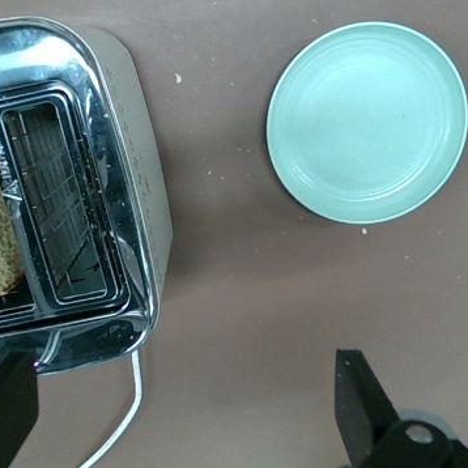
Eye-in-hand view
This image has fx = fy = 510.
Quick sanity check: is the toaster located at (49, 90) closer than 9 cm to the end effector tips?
No
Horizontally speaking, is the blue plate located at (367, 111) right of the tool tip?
Yes
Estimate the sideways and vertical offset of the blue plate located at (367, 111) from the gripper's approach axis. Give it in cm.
Right by 15.9 cm and up by 8.9 cm.
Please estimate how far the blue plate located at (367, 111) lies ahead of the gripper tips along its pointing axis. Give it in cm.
About 35.5 cm.
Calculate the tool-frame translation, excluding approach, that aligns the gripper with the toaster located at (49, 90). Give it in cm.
Left by 9.8 cm and up by 9.8 cm.
